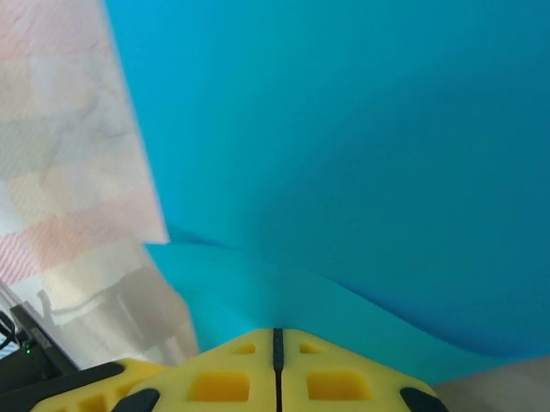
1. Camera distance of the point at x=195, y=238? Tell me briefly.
About 10.8 cm.
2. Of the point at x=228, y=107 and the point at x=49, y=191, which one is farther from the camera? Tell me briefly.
The point at x=49, y=191, I'd say.
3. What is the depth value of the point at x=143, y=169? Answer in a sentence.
The point at x=143, y=169 sits about 11.5 cm away.
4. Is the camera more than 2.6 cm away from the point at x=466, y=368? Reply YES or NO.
YES
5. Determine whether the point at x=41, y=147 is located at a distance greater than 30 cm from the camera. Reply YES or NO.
NO
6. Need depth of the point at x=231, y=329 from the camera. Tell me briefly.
Maybe 11.3 cm.
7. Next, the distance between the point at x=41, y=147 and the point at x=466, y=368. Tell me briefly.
19.0 cm
